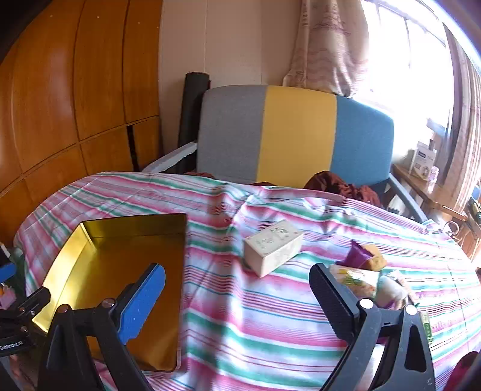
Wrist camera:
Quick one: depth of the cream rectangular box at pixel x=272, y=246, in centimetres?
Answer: 27.6 cm.
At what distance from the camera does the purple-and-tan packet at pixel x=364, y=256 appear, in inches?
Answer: 10.5 in.
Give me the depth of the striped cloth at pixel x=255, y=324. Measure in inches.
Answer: 8.5 in.
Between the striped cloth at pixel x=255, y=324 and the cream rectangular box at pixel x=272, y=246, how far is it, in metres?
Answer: 0.120 m.
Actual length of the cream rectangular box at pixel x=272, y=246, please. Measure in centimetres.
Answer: 10.7 cm.
